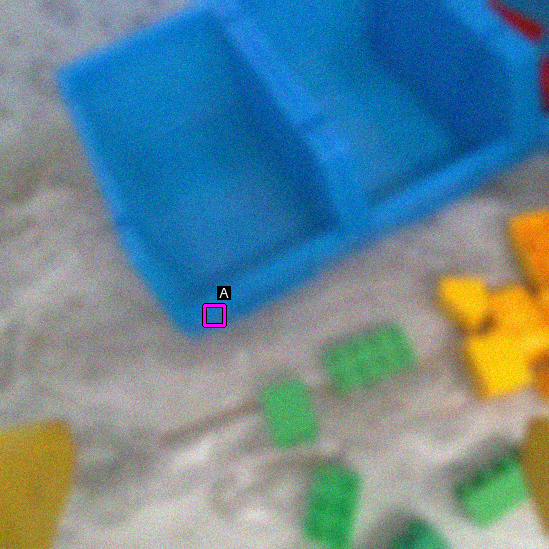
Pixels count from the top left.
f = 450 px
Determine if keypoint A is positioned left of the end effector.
Yes.
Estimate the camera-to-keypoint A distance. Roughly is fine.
~330 mm.
